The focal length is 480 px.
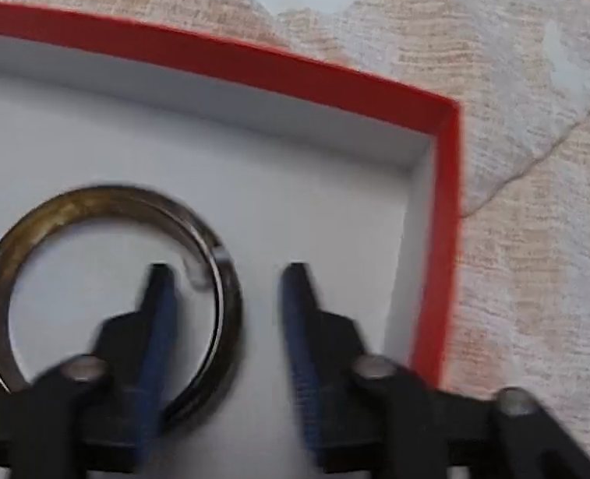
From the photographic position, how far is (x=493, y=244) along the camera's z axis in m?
0.14

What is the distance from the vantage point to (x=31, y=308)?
122mm

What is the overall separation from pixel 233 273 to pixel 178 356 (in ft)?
0.09

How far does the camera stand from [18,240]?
0.403 feet

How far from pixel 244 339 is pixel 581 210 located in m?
0.12

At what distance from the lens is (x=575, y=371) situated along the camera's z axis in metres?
0.12

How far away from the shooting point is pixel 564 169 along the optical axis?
0.499 ft

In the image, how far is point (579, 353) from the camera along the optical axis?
125 mm

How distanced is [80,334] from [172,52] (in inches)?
3.33

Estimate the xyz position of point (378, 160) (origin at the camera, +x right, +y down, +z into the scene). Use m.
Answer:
(0.026, -0.024, 0.146)

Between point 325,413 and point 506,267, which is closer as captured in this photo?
point 325,413

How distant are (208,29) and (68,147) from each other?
0.07m

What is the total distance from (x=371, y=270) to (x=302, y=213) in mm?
27

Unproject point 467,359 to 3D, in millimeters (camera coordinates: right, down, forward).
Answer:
(48, 34, 124)

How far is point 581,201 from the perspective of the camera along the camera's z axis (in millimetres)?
147

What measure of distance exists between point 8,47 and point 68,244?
0.07 m

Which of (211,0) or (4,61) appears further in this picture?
(211,0)

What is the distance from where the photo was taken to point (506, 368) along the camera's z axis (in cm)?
12.3

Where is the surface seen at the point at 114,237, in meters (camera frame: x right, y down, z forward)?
(-0.052, 0.000, 0.133)

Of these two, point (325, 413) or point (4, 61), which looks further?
point (4, 61)

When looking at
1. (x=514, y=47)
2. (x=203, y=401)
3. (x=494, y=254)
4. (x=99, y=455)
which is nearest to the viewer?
(x=99, y=455)

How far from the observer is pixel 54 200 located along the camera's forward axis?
128mm

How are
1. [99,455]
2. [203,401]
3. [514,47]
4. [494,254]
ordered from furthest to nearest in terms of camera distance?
[514,47]
[494,254]
[203,401]
[99,455]
